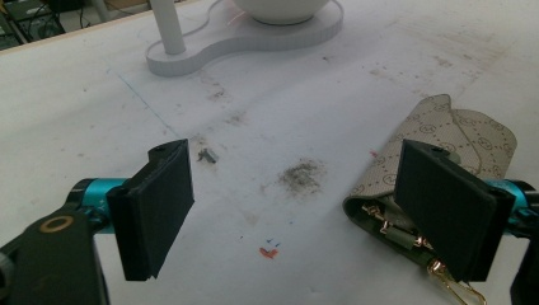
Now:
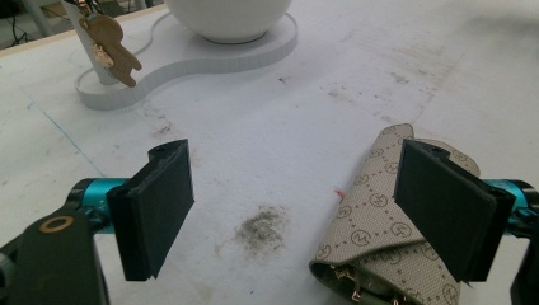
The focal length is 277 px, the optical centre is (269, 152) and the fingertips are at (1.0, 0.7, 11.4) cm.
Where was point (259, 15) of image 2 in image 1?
[307, 0]
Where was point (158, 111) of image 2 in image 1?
[213, 79]
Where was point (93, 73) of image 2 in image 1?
[160, 44]
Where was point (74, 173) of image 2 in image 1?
[145, 123]
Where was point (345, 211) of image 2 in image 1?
[379, 161]
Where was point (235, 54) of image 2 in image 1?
[283, 34]
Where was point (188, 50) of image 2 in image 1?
[240, 29]
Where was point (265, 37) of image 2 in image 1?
[311, 20]
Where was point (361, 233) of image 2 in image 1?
[393, 176]
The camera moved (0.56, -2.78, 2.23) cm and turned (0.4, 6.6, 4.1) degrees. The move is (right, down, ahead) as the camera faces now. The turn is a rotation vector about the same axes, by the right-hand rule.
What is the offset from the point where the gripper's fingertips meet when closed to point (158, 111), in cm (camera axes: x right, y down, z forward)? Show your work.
Same point in image 1: (213, 79)
Lens distortion: small
Corrected for the turn = (213, 79) rotated by (-0.4, -6.6, -4.1) degrees = (174, 84)
Parallax in y = 84 - 111 = -27 px
Pixels from centre = 84 - 152 = -68 px
Depth = (focal length * move down - pixels from centre * move ahead) / parallax = (277 * (-2.78) - (-68) * 2.23) / (-27) = (-770.06 - (-151.64)) / (-27) = -618.42 / (-27) = 22.9 cm
Right of the camera ~ -9.3 cm
Down from the camera ~ -3.5 cm
Offset = (right, down, depth) - fingertips = (-9.3, -3.5, 22.9) - (1.0, 0.7, 11.4) = (-10.3, -4.2, 11.5) cm
Between the fingers? no
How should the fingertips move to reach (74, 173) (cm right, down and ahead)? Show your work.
Same point in image 1: (145, 123)
Lens distortion: small
Corrected for the turn = (145, 123) rotated by (-0.4, -6.6, -4.1) degrees = (103, 134)
Parallax in y = 134 - 173 = -39 px
Pixels from centre = 134 - 152 = -18 px
Depth = (focal length * move down - pixels from centre * move ahead) / parallax = (277 * (-2.78) - (-18) * 2.23) / (-39) = (-770.06 - (-40.14)) / (-39) = -729.92 / (-39) = 18.7 cm
Right of the camera = (x - centre x) * depth / focal length = (74 - 269) * 18.7 / 277 = -13.2 cm
Down from the camera = (y - centre y) * depth / focal length = (173 - 152) * 18.7 / 277 = 1.4 cm
Offset = (right, down, depth) - fingertips = (-13.2, 1.4, 18.7) - (1.0, 0.7, 11.4) = (-14.2, 0.7, 7.3) cm
Between the fingers? no
